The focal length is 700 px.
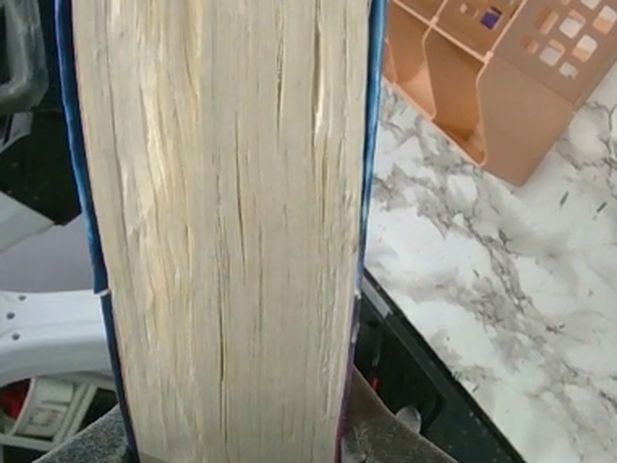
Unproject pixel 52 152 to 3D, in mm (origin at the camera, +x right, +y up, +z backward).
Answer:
(-126, 38, -344)

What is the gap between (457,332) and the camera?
1.734 feet

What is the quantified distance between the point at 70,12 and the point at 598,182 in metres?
0.445

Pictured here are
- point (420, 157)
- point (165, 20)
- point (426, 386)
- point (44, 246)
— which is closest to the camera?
point (165, 20)

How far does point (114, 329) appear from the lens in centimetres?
8.8

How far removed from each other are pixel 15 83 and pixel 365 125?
0.542 feet

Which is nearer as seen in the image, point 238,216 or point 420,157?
point 238,216

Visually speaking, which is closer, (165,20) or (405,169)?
(165,20)

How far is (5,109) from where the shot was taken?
0.723 ft

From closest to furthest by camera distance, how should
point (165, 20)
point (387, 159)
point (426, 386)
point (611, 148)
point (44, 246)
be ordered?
point (165, 20) < point (611, 148) < point (426, 386) < point (387, 159) < point (44, 246)

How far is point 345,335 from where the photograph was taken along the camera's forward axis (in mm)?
91

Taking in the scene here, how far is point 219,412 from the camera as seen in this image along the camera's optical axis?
91mm

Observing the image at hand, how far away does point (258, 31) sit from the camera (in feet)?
0.263

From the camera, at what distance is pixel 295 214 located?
0.086m

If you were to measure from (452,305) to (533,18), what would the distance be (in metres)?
0.211

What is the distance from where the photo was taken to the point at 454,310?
53.8 centimetres

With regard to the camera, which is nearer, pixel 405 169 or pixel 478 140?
pixel 478 140

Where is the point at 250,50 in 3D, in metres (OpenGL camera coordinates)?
(-0.007, 0.020, -0.081)

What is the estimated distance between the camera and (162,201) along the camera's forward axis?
0.276ft

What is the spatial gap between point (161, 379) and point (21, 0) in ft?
0.537

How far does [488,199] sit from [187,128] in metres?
0.487

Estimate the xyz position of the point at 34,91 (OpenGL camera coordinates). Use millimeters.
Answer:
(-83, 42, -214)

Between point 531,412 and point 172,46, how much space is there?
42.5cm
